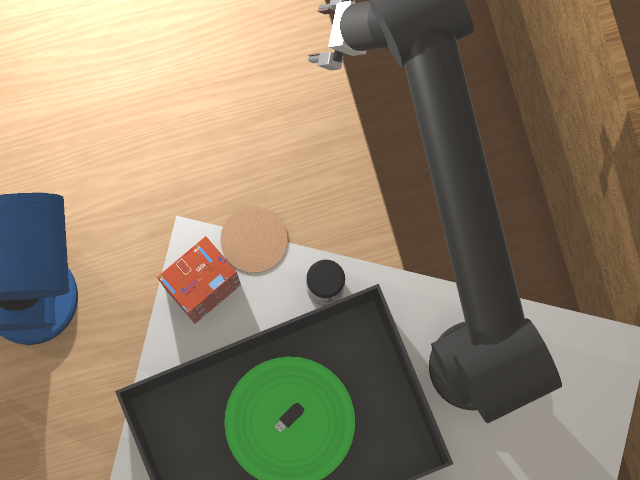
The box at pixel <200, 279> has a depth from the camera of 294cm.
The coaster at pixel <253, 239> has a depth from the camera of 311cm.
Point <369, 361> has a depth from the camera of 309cm.
